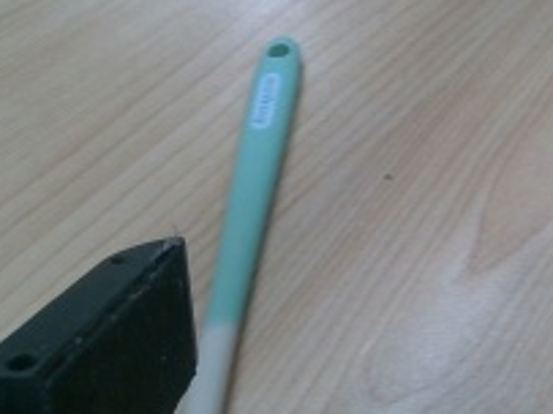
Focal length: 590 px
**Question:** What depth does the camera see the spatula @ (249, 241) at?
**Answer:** approximately 16.7 cm

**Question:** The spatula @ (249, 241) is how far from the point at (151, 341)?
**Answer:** approximately 8.3 cm

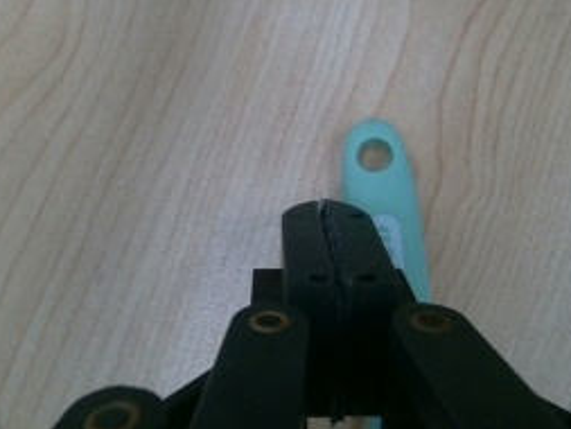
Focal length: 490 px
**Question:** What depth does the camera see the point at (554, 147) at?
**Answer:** approximately 11.2 cm

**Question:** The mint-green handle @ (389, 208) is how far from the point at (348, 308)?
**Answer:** approximately 2.6 cm

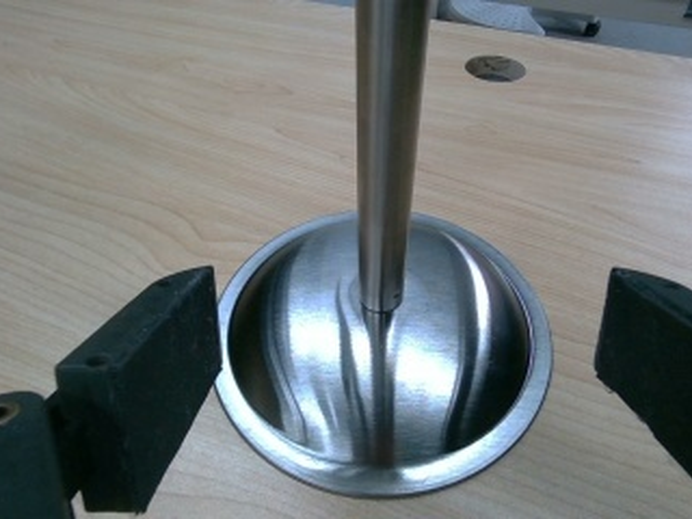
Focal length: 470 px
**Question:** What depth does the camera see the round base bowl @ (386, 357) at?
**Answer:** approximately 18.7 cm

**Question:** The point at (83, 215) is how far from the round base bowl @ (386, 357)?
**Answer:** approximately 19.2 cm

